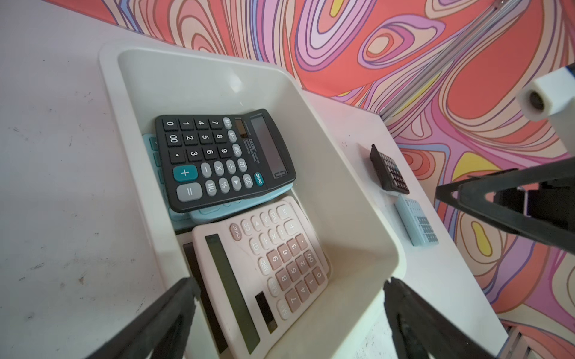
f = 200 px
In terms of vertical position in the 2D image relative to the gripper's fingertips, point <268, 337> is further down.
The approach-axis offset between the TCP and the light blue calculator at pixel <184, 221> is 4.1 inches.
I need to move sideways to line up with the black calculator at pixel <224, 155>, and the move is 3.0 inches to the left.
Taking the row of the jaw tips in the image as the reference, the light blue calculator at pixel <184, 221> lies above it.
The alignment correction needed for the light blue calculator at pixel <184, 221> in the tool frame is 4.3 inches to the left and 1.8 inches down.
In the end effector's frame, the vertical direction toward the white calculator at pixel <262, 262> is down.
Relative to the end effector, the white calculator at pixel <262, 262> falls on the left.
